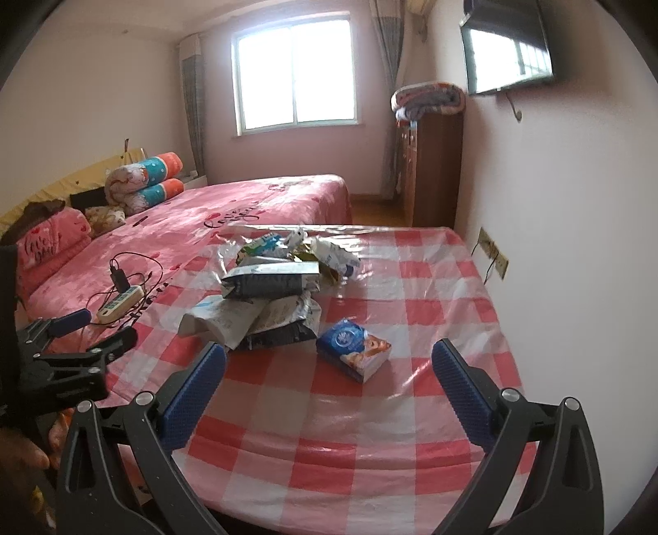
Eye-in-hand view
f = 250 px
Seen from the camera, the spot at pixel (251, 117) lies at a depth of 99.2 inches.
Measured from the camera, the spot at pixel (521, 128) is 24.6 inches away.
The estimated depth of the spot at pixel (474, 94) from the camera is 32.6 inches.
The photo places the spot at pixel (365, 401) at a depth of 9.6 inches.
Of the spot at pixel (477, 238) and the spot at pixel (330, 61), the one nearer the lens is the spot at pixel (477, 238).
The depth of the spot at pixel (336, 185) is 62.3 inches.
